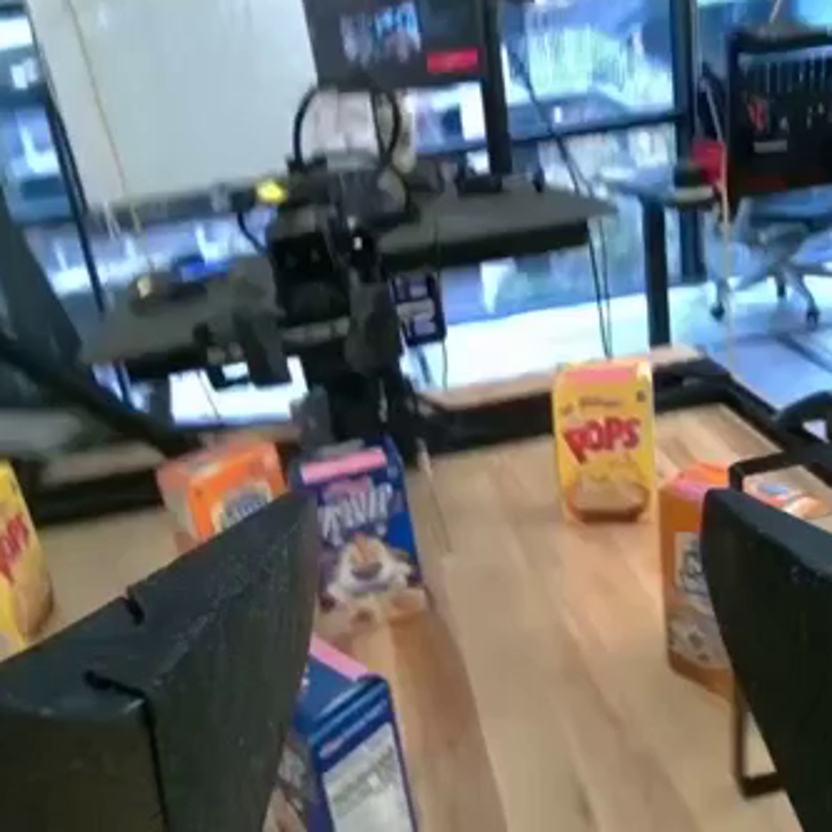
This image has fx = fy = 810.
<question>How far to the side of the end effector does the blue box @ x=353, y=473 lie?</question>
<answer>My estimate is 7 centimetres to the left.</answer>
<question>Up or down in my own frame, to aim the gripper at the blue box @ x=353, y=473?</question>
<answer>Move down.</answer>
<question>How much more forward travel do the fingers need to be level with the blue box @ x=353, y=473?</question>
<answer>Roughly 37 centimetres.</answer>
